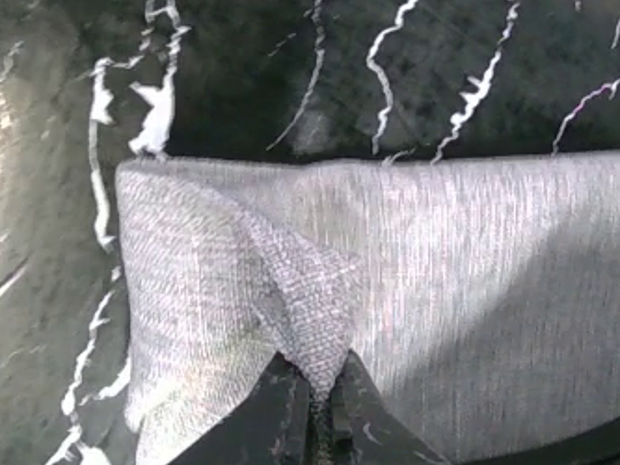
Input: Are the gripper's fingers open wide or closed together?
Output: closed together, pinching fabric
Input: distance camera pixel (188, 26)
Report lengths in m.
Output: Pixel (188, 26) sits 0.166 metres from the camera.
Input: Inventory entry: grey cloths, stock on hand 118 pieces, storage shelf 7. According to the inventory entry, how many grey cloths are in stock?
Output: There are 118 pieces in stock.
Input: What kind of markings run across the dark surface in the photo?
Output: white, marble-like veins
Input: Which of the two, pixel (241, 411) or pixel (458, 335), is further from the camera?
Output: From the camera's viewpoint, the farther of pixel (241, 411) and pixel (458, 335) is pixel (458, 335).
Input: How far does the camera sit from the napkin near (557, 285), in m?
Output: The napkin near (557, 285) lies at roughly 0.190 metres from the camera.
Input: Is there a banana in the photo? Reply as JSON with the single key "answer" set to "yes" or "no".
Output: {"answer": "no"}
